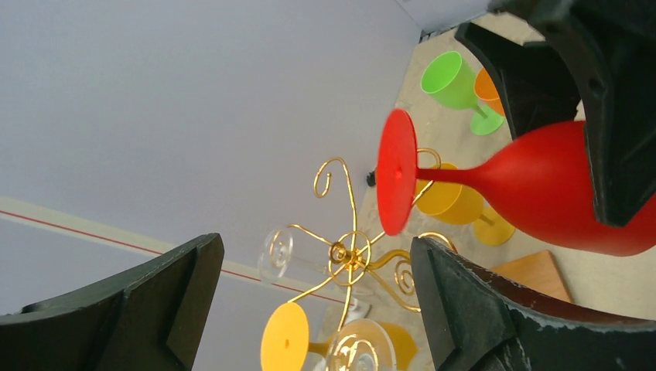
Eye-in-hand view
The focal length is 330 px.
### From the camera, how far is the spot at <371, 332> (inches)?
10.0in

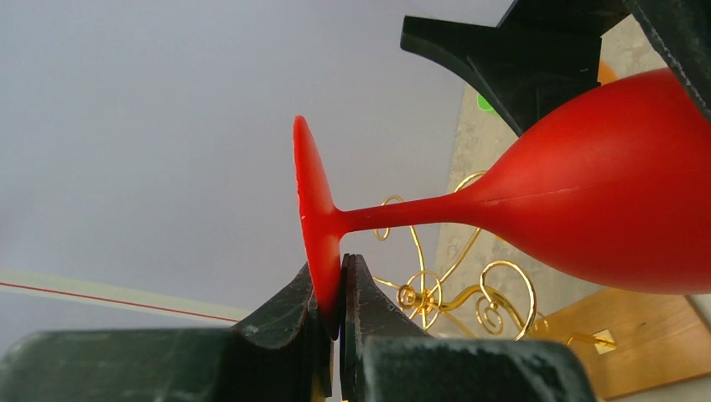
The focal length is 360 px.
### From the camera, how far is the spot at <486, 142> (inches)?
32.0in

